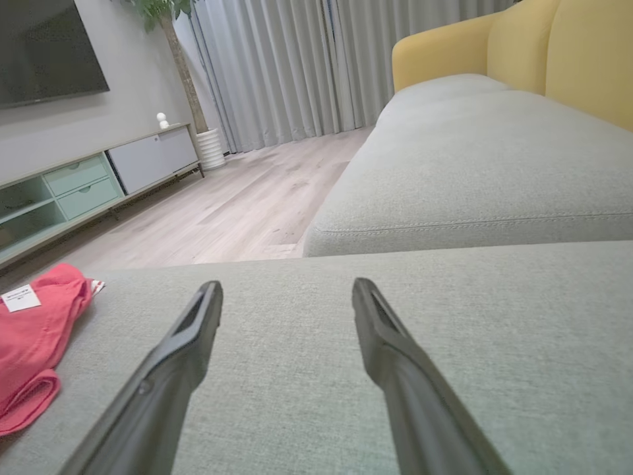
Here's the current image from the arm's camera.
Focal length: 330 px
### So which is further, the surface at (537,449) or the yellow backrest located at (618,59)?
yellow backrest located at (618,59)

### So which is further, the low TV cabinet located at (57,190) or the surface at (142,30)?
surface at (142,30)

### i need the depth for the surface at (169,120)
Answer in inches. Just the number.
121

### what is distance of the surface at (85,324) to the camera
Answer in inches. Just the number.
12

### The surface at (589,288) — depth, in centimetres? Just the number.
23

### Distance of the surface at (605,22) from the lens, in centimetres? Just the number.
80

